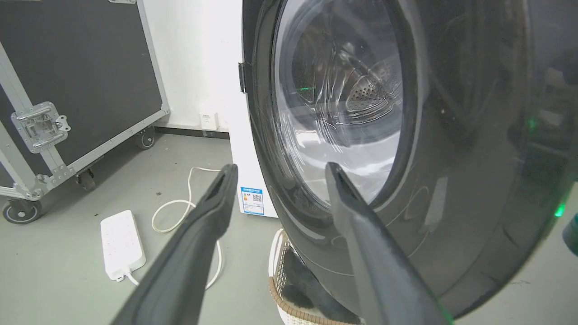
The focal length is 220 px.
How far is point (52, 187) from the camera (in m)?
0.683
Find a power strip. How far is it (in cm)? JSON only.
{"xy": [125, 258], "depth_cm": 59.5}
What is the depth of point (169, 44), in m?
1.041
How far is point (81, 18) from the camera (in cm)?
71.3
